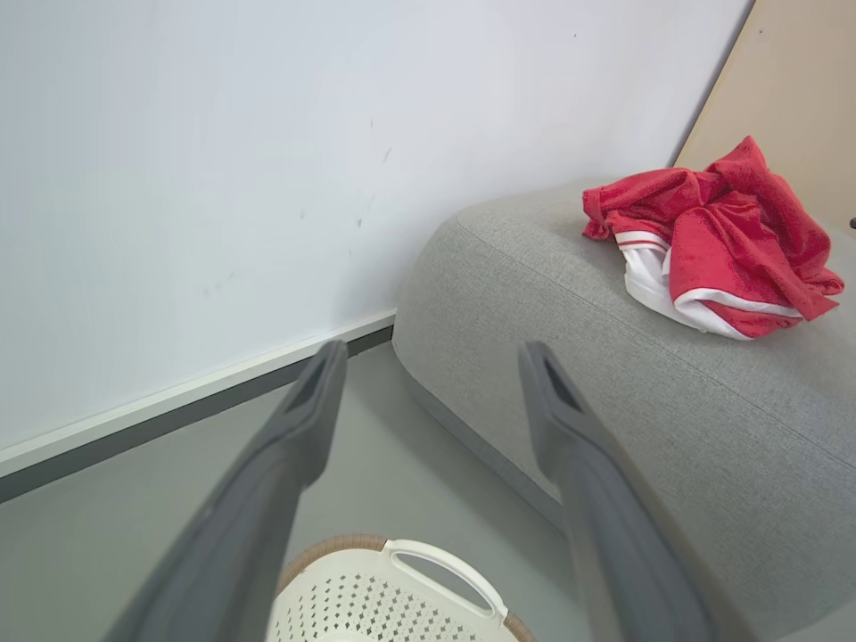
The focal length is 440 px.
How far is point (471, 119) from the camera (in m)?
0.639
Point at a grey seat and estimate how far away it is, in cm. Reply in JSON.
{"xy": [759, 424], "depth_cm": 36.4}
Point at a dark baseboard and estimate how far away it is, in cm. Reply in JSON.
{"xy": [224, 402], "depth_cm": 58.3}
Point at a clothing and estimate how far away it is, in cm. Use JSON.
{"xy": [723, 243], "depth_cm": 39.8}
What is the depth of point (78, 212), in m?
0.355
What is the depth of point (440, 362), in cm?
55.0
